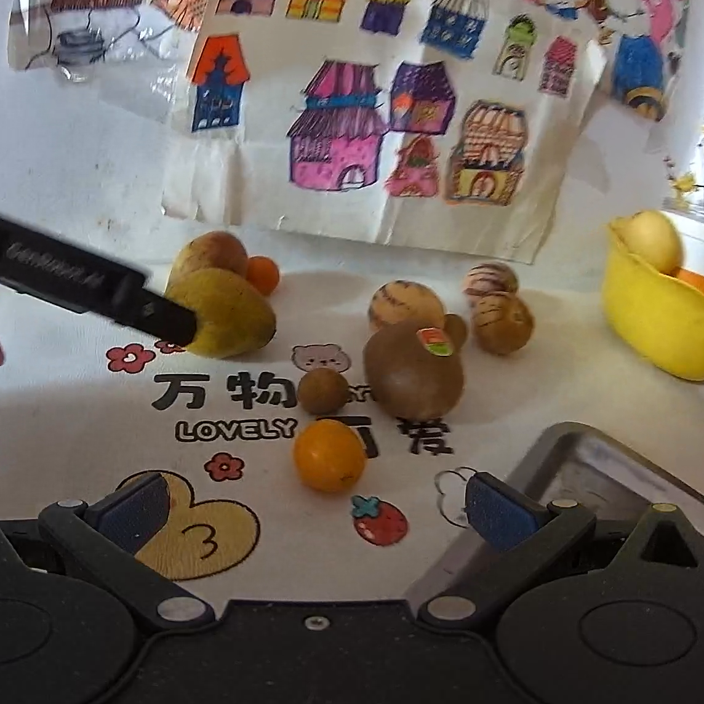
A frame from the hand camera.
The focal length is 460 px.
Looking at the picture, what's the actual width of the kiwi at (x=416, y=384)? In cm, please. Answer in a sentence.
The kiwi at (x=416, y=384) is roughly 5.5 centimeters across.
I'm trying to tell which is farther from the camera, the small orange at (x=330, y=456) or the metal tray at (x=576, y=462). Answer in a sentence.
Between the small orange at (x=330, y=456) and the metal tray at (x=576, y=462), the more distant from the lens is the metal tray.
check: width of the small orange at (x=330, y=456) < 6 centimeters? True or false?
True.
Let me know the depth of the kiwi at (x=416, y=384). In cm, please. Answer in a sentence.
The distance from the camera to the kiwi at (x=416, y=384) is 24.1 centimeters.
